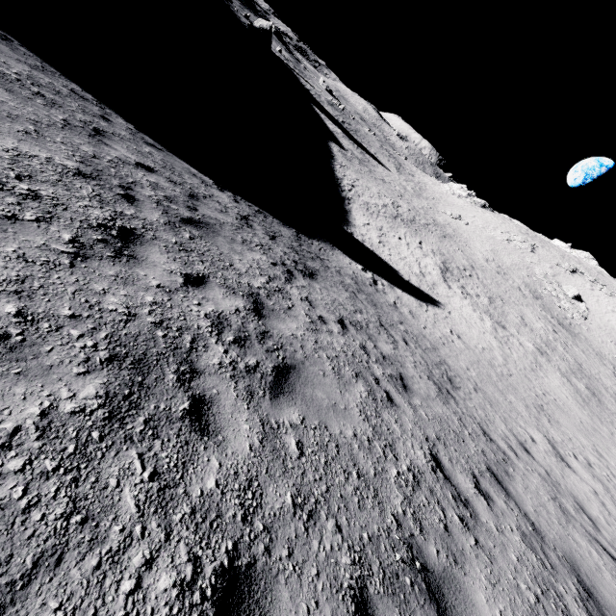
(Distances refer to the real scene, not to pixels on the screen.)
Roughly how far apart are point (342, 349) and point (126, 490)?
4773 millimetres

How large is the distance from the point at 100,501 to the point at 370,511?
8.18 ft

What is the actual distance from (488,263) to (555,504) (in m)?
41.3

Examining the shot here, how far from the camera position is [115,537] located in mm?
1670

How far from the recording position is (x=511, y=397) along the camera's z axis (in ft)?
43.9

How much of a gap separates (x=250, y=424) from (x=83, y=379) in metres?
1.45

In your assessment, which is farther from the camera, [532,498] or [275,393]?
[532,498]

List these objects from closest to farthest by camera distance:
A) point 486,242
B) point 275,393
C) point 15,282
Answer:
1. point 15,282
2. point 275,393
3. point 486,242

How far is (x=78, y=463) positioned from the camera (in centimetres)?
182

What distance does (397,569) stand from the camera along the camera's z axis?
2.81 m

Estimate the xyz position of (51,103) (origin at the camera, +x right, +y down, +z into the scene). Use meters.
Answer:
(-4.90, -3.91, 5.89)

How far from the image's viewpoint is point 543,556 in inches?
187

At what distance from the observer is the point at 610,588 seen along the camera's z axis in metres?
5.25

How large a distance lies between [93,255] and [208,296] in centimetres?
144

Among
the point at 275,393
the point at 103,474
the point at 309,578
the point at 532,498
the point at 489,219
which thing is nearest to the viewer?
the point at 103,474

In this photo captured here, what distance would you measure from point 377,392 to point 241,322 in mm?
2954

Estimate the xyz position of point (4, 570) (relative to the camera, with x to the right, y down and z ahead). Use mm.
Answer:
(-1325, 1144, 1344)

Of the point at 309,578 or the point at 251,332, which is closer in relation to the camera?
the point at 309,578

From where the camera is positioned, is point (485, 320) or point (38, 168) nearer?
point (38, 168)

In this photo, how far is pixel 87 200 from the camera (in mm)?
4148

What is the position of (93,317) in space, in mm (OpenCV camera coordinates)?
(-1893, 81, 2723)

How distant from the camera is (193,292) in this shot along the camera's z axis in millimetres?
4234

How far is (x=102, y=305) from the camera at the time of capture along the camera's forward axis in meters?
2.90
